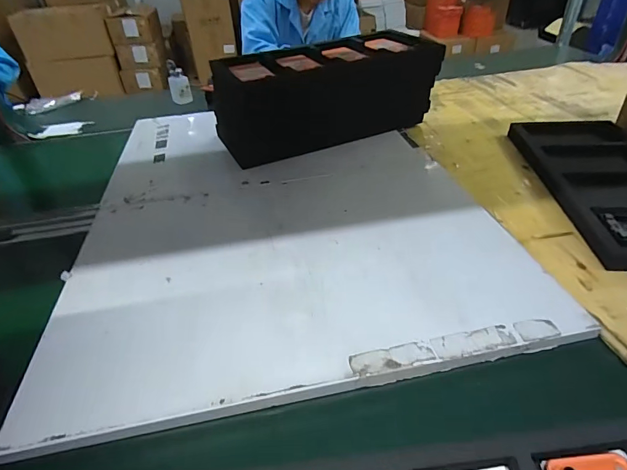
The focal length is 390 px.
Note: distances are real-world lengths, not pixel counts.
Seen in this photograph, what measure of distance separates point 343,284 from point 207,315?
0.192 meters

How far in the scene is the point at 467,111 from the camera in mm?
1074

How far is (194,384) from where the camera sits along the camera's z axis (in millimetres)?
449

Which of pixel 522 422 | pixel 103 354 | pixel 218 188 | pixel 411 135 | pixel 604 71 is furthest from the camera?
pixel 604 71

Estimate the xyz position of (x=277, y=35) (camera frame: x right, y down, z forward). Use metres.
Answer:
(-0.128, -0.710, 1.390)

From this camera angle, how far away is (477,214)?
669 mm

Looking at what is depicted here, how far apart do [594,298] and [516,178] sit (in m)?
0.323

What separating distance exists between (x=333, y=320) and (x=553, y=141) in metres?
0.657

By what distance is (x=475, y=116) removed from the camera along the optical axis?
1.045 meters

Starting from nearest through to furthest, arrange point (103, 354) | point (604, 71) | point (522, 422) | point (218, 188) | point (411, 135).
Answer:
point (522, 422) < point (103, 354) < point (218, 188) < point (411, 135) < point (604, 71)

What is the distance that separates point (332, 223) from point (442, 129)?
1.595 ft

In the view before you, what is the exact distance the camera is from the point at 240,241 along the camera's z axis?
2.138ft

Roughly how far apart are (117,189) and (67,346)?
40.1 centimetres

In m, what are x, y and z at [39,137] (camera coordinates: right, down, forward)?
(-0.766, -0.274, 1.096)

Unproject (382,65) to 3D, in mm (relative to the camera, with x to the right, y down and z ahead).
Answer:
(152, -376, 868)

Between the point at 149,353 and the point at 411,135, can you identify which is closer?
the point at 149,353

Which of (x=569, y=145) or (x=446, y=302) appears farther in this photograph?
(x=569, y=145)

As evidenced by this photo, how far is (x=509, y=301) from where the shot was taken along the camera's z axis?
20.54 inches

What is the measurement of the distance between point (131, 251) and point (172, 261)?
0.080 meters

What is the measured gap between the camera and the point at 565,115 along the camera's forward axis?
101.8 cm

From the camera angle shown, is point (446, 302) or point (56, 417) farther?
point (446, 302)

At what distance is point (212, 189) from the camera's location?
0.788 m

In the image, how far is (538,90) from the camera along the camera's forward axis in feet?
3.822
